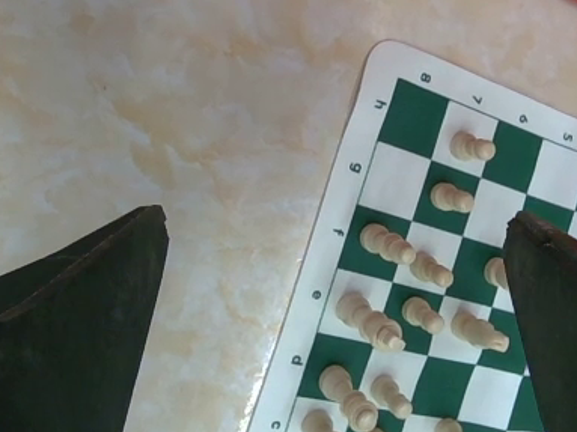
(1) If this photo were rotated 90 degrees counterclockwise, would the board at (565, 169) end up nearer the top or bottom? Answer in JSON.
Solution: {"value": "top"}
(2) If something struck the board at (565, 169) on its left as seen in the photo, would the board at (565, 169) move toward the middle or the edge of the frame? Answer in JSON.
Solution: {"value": "the edge"}
